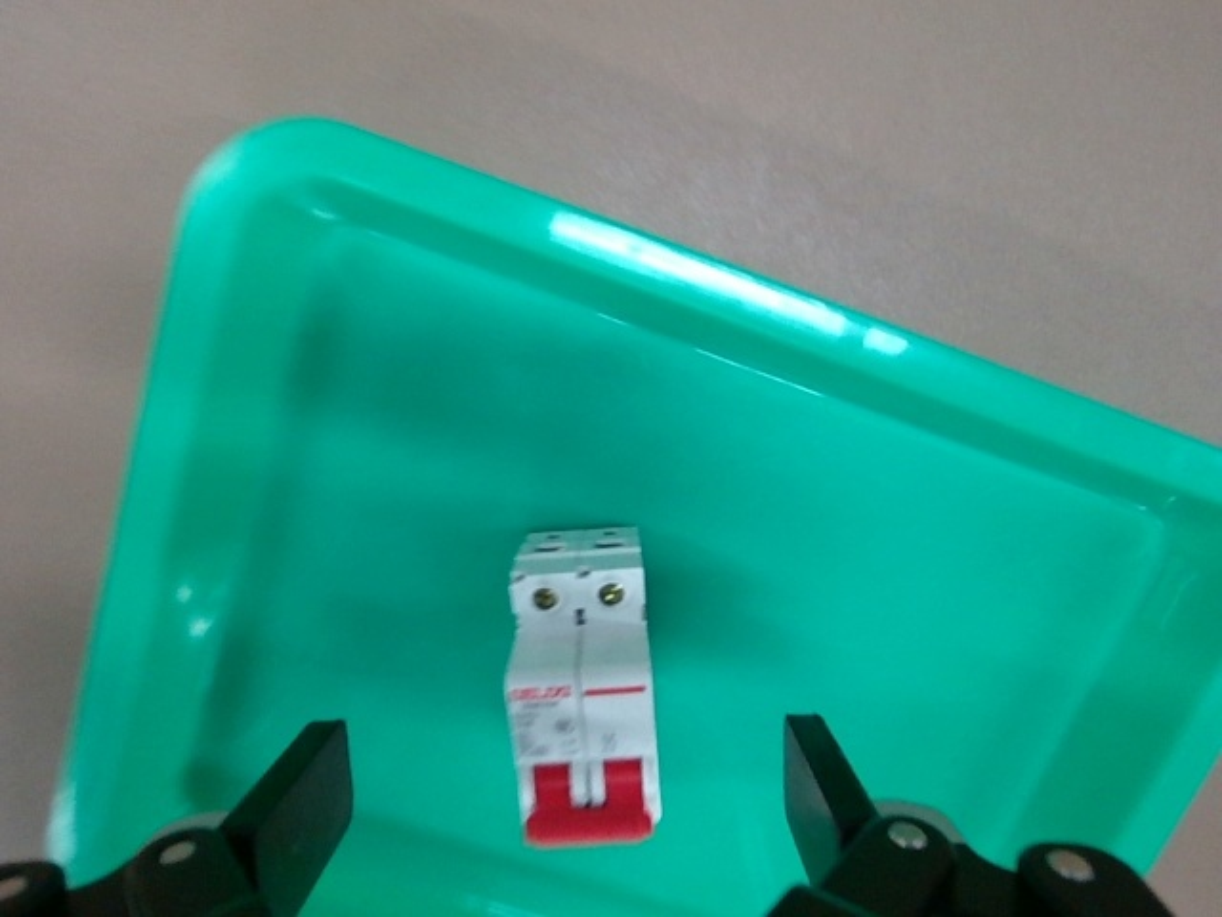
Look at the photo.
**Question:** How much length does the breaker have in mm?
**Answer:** 86

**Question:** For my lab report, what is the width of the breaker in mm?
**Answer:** 36

